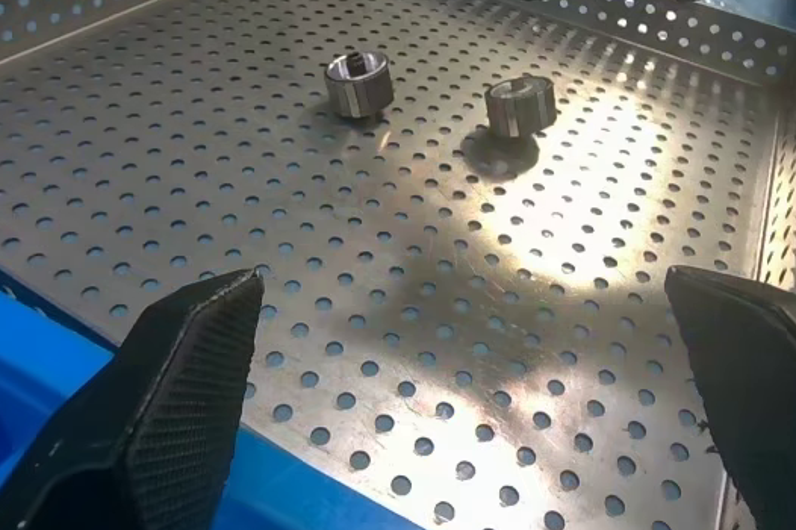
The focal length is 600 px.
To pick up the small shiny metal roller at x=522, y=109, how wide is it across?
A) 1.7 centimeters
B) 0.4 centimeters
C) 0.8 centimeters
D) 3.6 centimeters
D
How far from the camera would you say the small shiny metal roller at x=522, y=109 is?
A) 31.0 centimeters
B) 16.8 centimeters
A
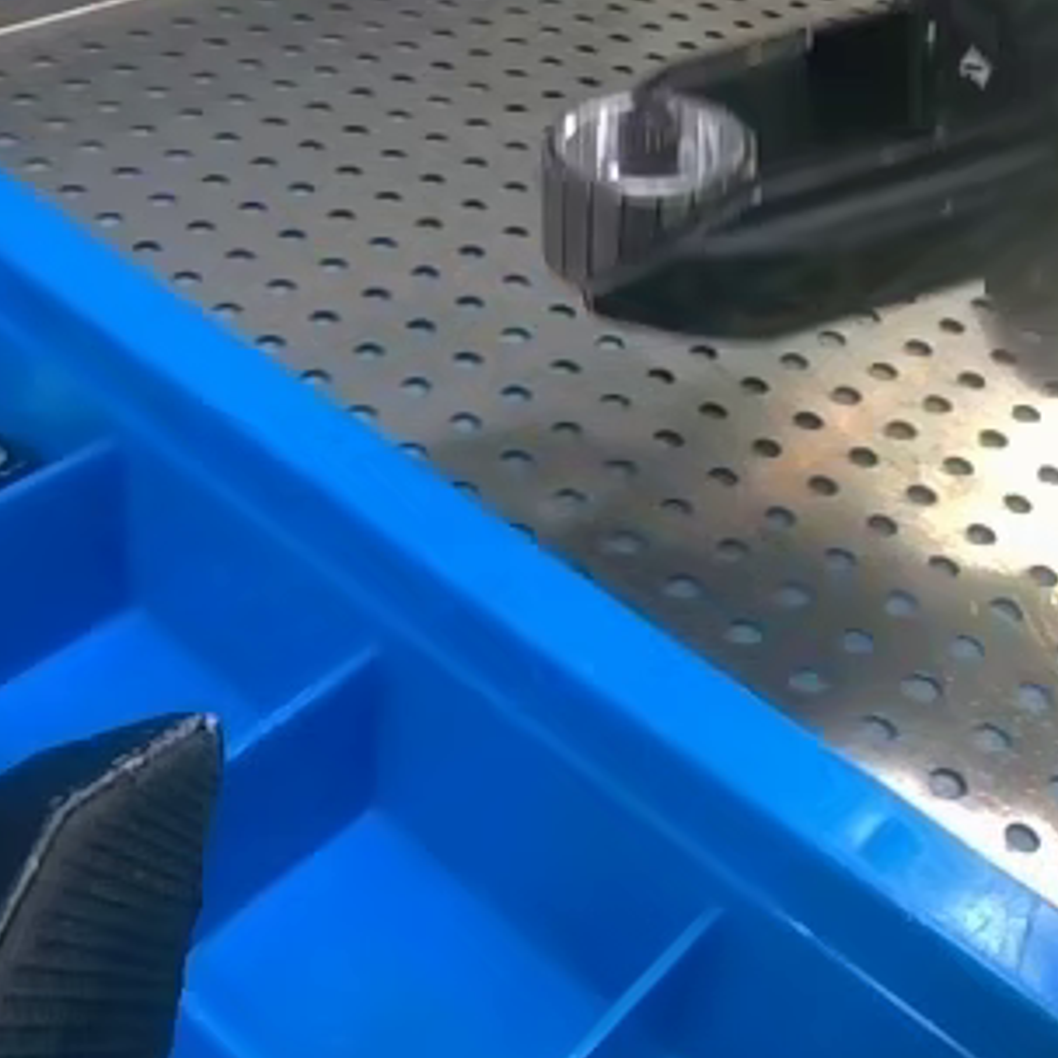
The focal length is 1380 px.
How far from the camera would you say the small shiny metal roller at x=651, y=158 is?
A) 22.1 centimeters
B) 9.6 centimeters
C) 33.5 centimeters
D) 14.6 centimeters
A
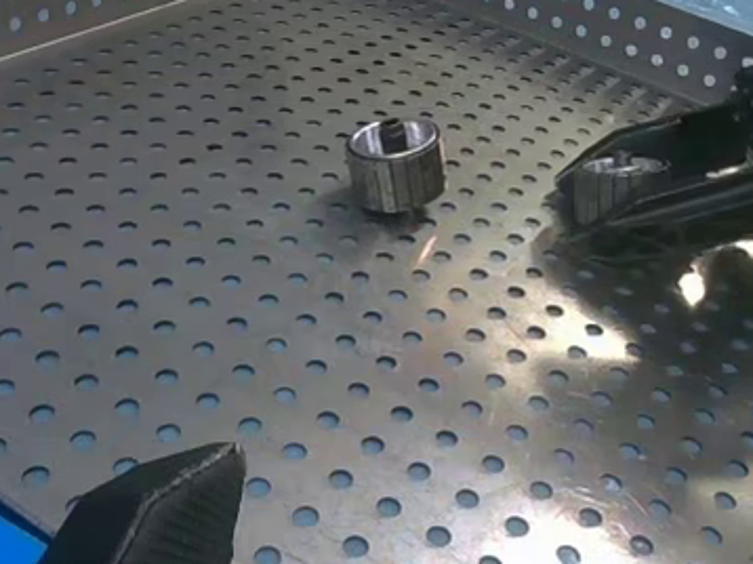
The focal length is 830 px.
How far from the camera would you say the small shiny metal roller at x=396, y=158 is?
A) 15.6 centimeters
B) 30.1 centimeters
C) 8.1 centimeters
B
